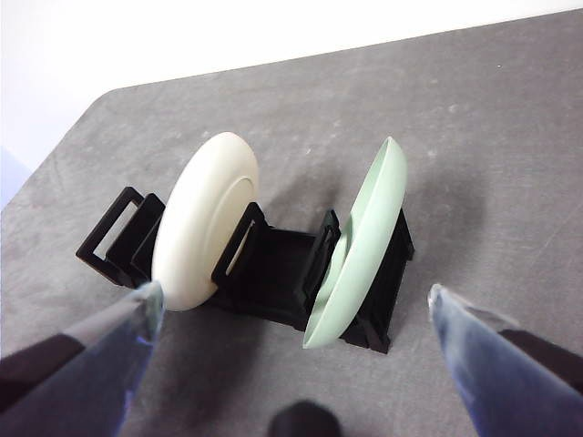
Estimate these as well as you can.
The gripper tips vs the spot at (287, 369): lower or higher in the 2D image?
higher
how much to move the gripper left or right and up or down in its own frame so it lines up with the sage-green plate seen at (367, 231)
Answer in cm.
right 4.6 cm, down 3.5 cm
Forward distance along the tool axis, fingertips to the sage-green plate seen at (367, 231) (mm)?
135 mm
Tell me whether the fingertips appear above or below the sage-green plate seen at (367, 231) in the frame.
below
